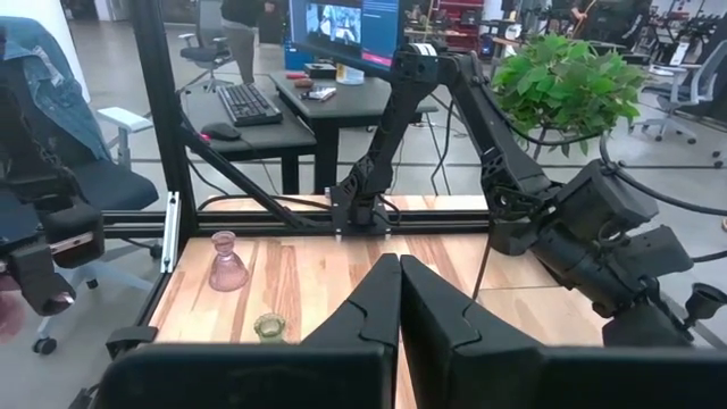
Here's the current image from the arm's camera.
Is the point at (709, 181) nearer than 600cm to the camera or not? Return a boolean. true
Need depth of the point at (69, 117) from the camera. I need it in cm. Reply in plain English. Relative to the camera, the point at (69, 117) sits at a depth of 163.5cm.
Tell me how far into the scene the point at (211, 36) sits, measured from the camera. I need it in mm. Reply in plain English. The z-distance from the camera to the point at (211, 36) is 4727mm.
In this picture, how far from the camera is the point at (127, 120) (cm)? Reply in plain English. The estimated depth of the point at (127, 120) from the camera is 155.6cm.
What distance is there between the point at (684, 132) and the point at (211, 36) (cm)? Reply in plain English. The distance from the point at (684, 132) to the point at (211, 36) is 622.0cm.
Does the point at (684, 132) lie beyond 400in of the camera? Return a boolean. false
